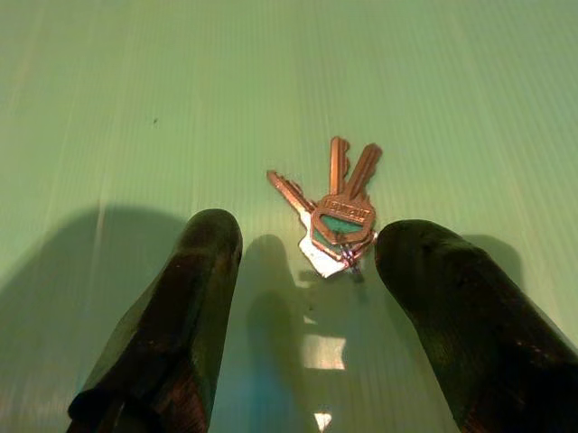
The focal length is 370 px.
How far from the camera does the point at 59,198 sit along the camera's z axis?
170mm

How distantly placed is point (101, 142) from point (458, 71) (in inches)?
6.59

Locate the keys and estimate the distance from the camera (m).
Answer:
(334, 216), 0.130 m

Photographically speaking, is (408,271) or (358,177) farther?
(358,177)

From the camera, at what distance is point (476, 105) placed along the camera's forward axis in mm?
142

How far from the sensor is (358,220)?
5.01 inches

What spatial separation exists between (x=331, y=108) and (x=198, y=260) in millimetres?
105

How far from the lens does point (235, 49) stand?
0.612 feet

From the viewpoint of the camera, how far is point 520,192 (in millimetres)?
124

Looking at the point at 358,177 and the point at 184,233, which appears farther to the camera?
the point at 358,177

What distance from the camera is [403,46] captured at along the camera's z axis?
16.3 cm

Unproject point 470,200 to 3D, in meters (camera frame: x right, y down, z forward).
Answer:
(0.063, -0.004, 0.126)

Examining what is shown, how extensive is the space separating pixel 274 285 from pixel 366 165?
56mm

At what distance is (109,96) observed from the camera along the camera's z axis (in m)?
0.194

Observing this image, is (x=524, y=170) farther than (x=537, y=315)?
Yes

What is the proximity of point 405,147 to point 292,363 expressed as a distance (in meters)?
0.089

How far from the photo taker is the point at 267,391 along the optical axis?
0.379 feet

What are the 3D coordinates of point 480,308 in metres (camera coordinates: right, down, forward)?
(0.035, 0.017, 0.066)
